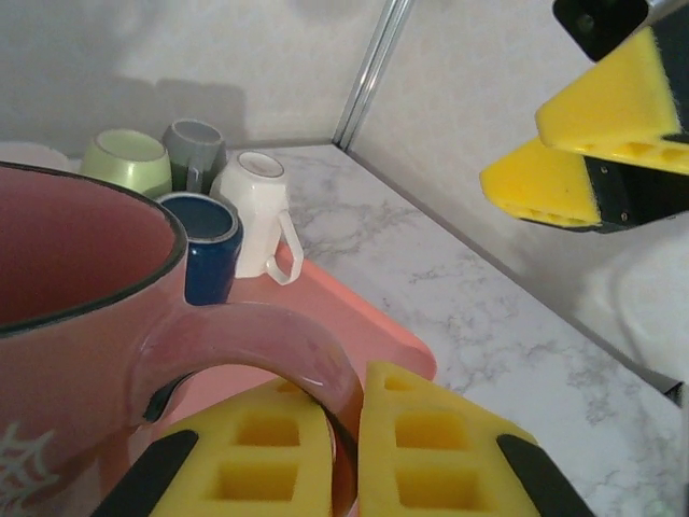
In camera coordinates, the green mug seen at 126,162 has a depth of 13.3 inches.
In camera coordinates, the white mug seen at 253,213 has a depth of 15.4 inches.
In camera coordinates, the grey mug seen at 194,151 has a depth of 16.0 inches.
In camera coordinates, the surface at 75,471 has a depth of 2.8 inches.
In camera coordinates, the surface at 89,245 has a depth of 4.4 inches.
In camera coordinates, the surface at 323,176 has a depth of 27.9 inches.
